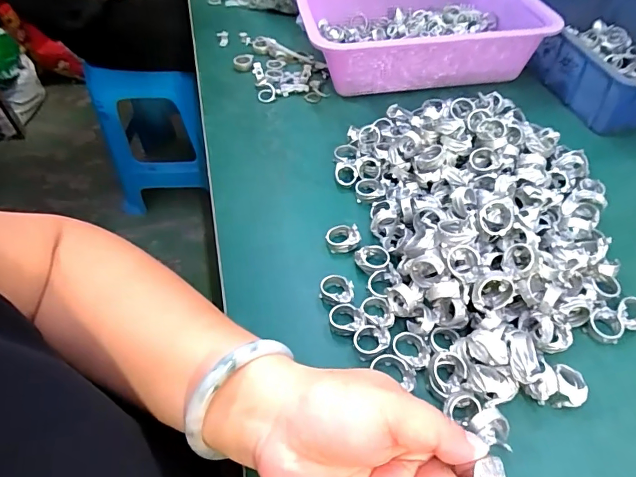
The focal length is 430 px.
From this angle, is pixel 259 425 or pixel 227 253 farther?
pixel 227 253

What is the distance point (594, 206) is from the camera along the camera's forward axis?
384 mm

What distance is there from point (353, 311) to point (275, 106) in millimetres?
309

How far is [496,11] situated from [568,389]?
1.730 feet

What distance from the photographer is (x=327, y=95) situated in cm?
54.5

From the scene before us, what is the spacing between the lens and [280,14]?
70.3cm

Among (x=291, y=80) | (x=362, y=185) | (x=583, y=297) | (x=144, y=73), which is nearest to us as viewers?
(x=583, y=297)

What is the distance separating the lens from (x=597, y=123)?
472mm

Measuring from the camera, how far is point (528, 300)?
1.006 ft

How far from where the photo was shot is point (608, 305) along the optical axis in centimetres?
32.4

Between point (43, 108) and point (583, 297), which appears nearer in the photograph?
point (583, 297)

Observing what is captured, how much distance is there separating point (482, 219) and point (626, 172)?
0.226 meters

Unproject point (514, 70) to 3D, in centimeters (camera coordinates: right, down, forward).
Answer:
(25.2, -21.5, 53.5)

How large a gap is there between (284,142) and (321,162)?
58mm

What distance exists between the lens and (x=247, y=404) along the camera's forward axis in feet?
0.706

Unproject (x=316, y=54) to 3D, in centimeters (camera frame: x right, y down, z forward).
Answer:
(-0.1, -25.5, 59.5)

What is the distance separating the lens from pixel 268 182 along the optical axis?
0.446 m

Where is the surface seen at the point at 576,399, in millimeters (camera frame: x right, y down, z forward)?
(171, 106, 274)

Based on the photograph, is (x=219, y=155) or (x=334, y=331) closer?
(x=334, y=331)

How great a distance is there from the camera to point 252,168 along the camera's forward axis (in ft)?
1.514

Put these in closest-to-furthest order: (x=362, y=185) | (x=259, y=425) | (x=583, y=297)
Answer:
(x=259, y=425) < (x=583, y=297) < (x=362, y=185)

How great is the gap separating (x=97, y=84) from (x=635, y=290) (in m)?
1.242

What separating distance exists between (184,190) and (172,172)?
0.224 ft
